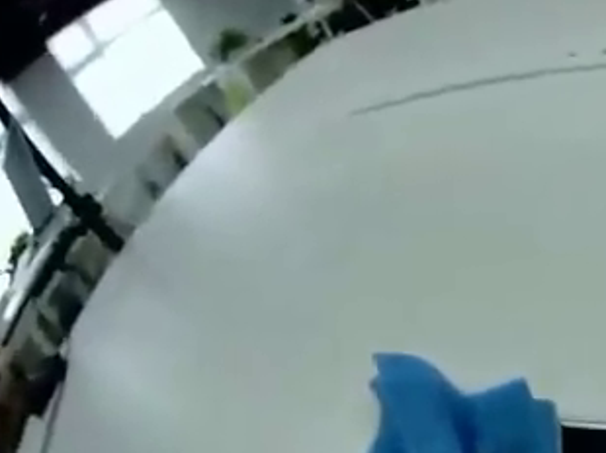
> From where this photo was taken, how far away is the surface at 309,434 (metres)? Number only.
0.170
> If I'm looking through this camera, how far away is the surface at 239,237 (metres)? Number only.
0.376
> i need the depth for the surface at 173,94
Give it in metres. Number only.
4.759
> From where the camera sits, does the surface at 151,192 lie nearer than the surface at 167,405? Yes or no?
no
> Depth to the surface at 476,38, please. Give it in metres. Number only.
0.462
